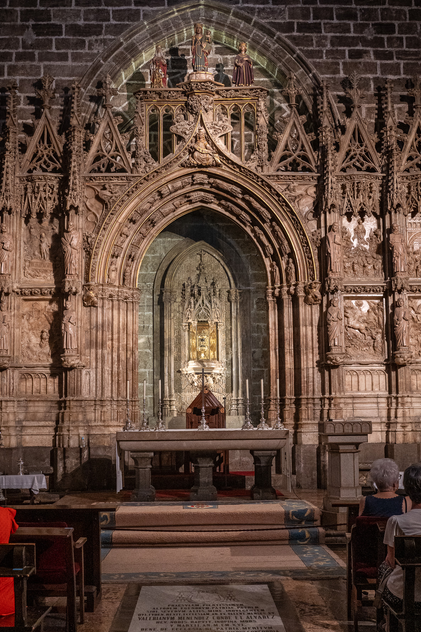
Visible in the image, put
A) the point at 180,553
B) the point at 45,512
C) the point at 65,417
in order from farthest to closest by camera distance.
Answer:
the point at 65,417
the point at 180,553
the point at 45,512

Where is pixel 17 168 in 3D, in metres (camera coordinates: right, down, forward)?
(-3.91, -2.98, 13.55)

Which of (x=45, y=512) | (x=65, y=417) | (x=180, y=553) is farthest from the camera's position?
(x=65, y=417)

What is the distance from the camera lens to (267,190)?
13905 mm

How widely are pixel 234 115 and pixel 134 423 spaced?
7.66 meters

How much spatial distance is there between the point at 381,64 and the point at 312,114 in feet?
6.47

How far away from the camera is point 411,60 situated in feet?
48.3

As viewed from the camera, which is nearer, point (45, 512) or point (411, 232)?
point (45, 512)

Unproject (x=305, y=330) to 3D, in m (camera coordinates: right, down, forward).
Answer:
(1.92, 0.30, 13.51)

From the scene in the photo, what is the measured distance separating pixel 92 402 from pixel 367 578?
825 cm

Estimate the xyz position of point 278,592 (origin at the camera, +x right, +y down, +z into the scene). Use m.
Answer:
(0.66, 2.70, 6.53)

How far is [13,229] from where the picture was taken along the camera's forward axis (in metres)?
13.4

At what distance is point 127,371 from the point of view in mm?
13873

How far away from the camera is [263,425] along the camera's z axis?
11.4 meters

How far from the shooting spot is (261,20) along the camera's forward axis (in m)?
14.8

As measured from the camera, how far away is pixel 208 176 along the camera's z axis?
14164mm

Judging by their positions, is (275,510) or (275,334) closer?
(275,510)

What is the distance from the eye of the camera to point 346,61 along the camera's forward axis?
48.4 ft

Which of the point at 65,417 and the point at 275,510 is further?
the point at 65,417

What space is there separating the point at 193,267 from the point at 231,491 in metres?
6.61

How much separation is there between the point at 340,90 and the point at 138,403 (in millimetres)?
8064

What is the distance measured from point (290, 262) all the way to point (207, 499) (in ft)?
18.2

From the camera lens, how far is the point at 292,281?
13.9m
